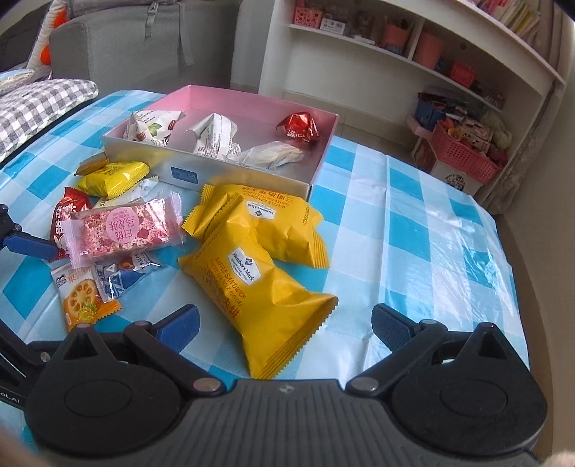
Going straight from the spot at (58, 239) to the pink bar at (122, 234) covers 8.5 centimeters.
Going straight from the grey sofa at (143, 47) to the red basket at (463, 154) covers 107.8 centimeters.
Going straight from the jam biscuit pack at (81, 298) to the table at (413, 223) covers 34.4 centimeters.
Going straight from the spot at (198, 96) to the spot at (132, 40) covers 34.7 centimeters.
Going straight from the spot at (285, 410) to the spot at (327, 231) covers 21.8 centimeters.
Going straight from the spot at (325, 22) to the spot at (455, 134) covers 65.8 centimeters.
